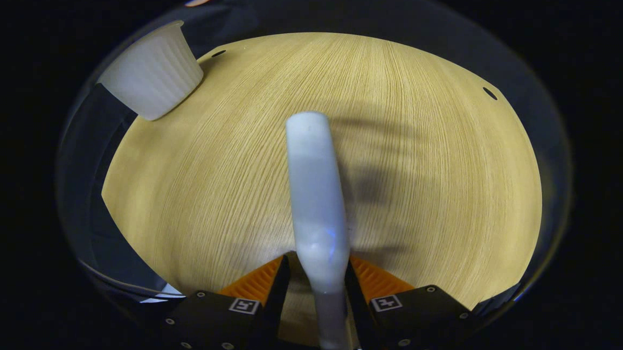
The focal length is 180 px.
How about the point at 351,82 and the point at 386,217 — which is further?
the point at 351,82

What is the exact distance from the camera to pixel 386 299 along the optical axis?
59mm

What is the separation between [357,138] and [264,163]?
0.290 ft

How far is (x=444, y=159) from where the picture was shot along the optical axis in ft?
0.451

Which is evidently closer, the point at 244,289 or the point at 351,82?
the point at 244,289

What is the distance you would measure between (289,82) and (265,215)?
17.2 cm

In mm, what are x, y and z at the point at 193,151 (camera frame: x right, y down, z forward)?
(-138, -33, 167)

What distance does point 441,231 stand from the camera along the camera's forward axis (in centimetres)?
11.7

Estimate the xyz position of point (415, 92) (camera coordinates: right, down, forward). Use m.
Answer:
(0.131, -0.120, 0.167)

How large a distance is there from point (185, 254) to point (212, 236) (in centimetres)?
5.1

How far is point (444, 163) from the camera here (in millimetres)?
136

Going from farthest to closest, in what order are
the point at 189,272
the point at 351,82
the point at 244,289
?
the point at 351,82
the point at 189,272
the point at 244,289

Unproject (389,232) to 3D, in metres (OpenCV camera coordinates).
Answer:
(0.063, 0.052, 0.122)

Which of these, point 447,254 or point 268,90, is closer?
point 447,254

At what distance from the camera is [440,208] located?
0.406ft

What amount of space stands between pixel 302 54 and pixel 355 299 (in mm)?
324

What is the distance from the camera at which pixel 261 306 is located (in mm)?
62

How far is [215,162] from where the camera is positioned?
0.157 m

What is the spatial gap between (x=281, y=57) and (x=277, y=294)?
32.0 cm

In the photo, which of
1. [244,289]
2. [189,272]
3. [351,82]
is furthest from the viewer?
[351,82]

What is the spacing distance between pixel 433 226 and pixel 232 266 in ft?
0.612

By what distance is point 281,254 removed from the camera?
0.126 metres

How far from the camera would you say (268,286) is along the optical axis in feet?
0.279
